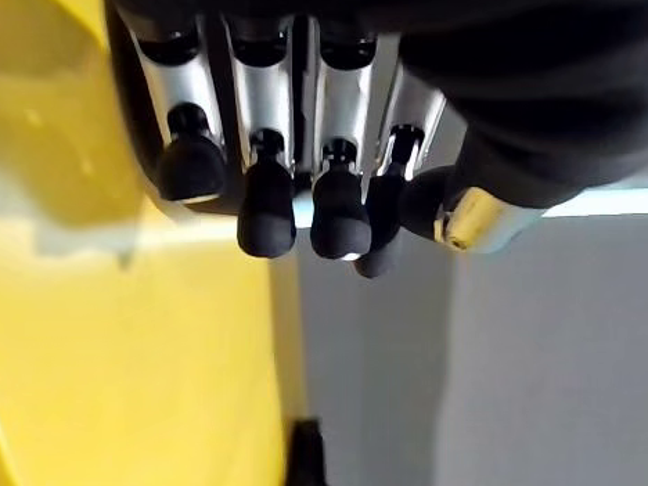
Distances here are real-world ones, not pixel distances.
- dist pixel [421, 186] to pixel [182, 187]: 66 mm
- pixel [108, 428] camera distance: 123 mm
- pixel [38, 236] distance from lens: 100 mm
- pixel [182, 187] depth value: 122 mm
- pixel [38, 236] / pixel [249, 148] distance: 59 mm
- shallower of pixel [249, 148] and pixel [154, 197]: pixel [249, 148]
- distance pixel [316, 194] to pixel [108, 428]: 95 mm
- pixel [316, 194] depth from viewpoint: 127 mm
